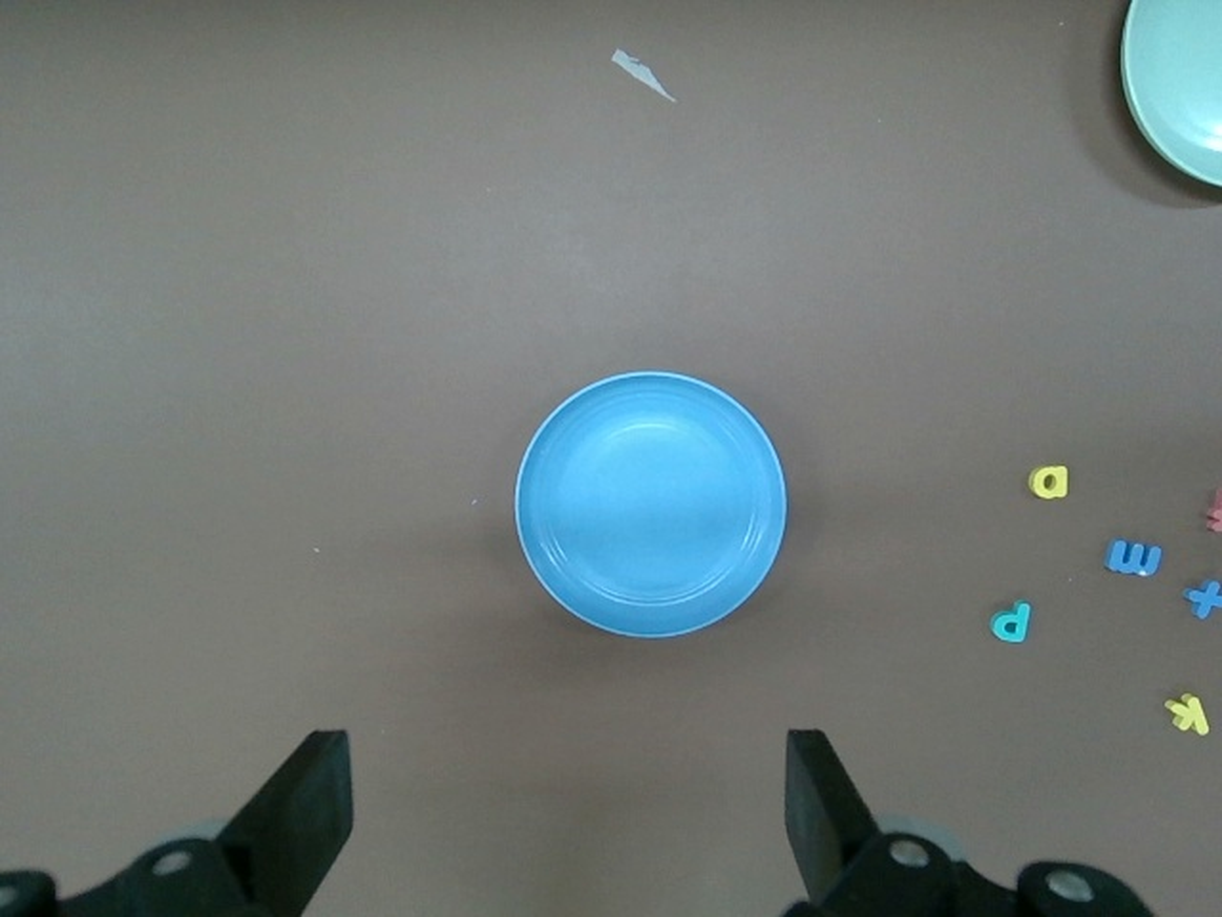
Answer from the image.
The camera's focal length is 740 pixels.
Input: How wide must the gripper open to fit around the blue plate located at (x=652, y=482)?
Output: 7.7 inches.
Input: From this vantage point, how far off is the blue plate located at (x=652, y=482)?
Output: 21.8 inches.
